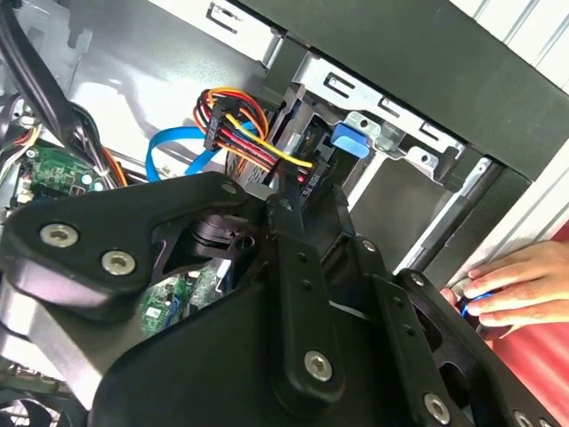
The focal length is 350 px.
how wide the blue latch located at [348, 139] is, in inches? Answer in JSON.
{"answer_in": 0.4}

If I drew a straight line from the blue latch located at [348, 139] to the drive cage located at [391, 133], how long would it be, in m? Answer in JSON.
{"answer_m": 0.022}

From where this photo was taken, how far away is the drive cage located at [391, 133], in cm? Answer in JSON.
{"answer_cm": 15.7}

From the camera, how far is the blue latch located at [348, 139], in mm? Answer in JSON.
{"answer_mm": 150}

